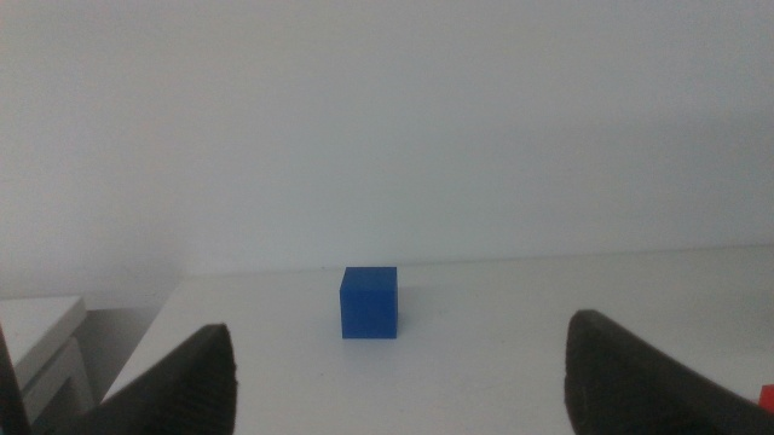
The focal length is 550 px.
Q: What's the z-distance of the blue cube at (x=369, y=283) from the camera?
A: 511 millimeters
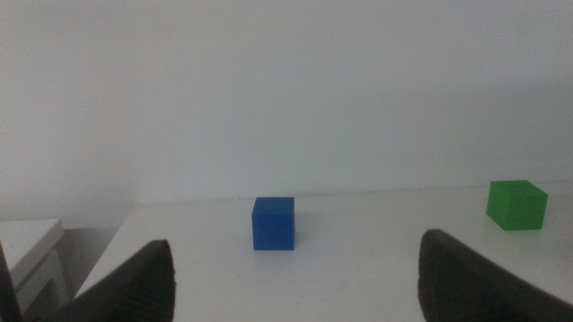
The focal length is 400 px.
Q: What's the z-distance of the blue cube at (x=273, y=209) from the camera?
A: 510 millimeters
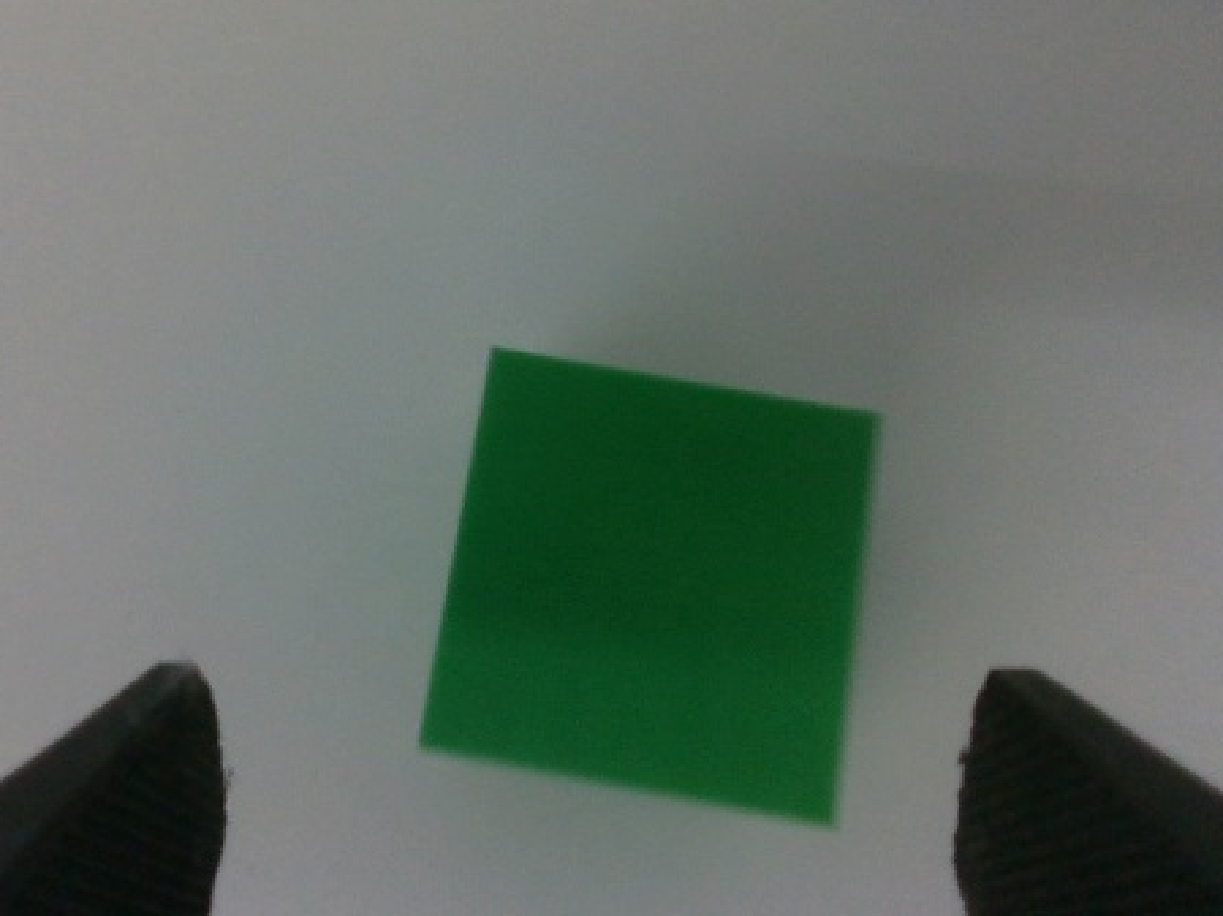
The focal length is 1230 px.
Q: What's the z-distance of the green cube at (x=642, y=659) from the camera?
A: 144 millimeters
